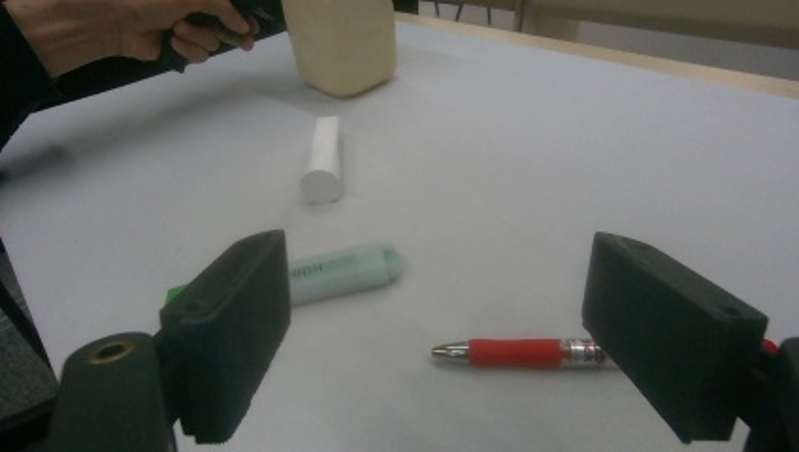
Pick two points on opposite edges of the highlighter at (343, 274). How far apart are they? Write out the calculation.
True size ≈ 2.3 cm
Edge pixels: (339, 251), (348, 294)
Size in the image = √((348 − 339)² + (294 − 251)²) = 44 px
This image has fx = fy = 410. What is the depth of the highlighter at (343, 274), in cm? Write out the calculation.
Depth = focal length × true size ÷ size in the image = 410 × 2.3 ÷ 44 = 21.4 cm
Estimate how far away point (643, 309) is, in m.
0.078
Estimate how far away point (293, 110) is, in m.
0.390
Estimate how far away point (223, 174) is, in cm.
31.6
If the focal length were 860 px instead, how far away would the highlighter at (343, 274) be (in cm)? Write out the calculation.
Depth = focal length × true size ÷ size in the image = 860 × 2.3 ÷ 44 = 45.0 cm
